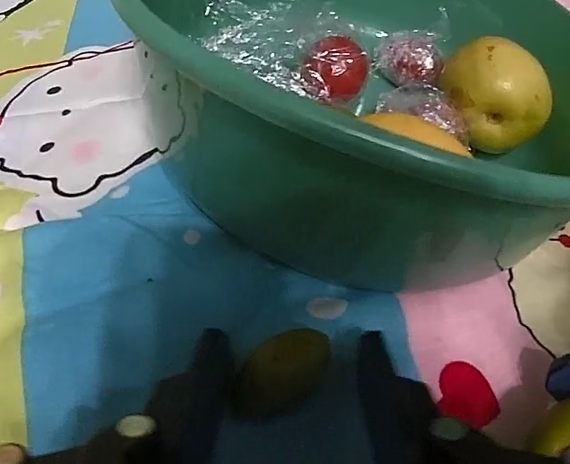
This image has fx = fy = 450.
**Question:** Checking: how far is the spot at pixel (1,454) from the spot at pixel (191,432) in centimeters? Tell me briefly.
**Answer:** Best guess: 3.9 cm.

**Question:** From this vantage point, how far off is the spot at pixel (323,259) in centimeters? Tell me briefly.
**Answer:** 12.5 cm from the camera.

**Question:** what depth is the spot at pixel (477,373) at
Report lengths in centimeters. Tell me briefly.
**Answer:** It's roughly 13.1 cm from the lens.

